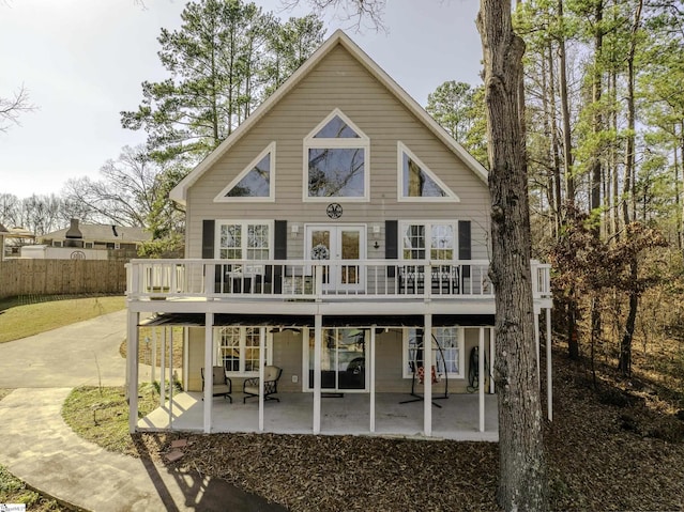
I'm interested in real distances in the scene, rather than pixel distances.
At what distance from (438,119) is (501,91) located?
668 inches

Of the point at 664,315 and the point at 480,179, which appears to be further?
the point at 664,315

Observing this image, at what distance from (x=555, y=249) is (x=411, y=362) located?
561 centimetres

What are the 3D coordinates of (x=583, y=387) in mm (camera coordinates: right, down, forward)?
(7018, 3820, 10788)

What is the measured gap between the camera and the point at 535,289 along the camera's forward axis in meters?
8.06

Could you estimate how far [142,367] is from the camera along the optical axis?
13040 millimetres

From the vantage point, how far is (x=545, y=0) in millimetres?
12475

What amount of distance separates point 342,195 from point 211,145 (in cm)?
1032

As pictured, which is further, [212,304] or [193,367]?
[193,367]

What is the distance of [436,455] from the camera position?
22.1 feet

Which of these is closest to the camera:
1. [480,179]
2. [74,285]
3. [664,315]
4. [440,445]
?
[440,445]

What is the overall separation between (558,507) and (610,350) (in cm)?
974

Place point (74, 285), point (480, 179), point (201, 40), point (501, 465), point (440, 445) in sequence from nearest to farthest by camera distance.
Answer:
1. point (501, 465)
2. point (440, 445)
3. point (480, 179)
4. point (201, 40)
5. point (74, 285)

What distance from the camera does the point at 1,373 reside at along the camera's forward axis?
1162cm

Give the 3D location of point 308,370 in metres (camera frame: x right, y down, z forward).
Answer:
(-0.89, 3.07, 9.99)

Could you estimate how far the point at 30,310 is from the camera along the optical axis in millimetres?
19615

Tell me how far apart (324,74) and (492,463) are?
391 inches

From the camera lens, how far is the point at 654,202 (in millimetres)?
16825

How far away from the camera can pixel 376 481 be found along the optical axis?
6.03 m

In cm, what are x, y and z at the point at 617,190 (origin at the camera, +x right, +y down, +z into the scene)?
(1211, -288, 1637)

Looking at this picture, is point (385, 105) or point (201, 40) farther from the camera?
point (201, 40)

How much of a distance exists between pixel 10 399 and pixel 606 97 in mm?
19501

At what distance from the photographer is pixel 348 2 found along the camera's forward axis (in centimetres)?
766
